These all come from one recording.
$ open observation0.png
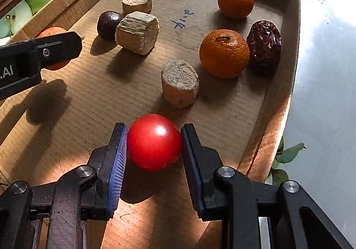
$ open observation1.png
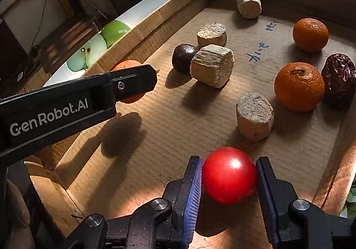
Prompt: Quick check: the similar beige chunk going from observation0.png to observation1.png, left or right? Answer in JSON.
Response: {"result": "right"}

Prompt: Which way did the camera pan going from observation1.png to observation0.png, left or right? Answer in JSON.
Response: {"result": "right"}

